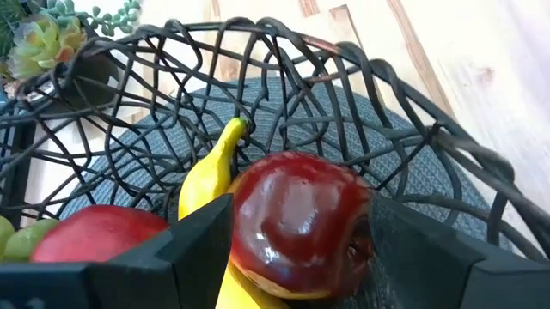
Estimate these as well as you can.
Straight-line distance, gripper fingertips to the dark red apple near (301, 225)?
Something like 0.014 meters.
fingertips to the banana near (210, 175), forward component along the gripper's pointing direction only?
Close to 0.039 meters.
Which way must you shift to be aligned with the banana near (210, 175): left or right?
The answer is left.
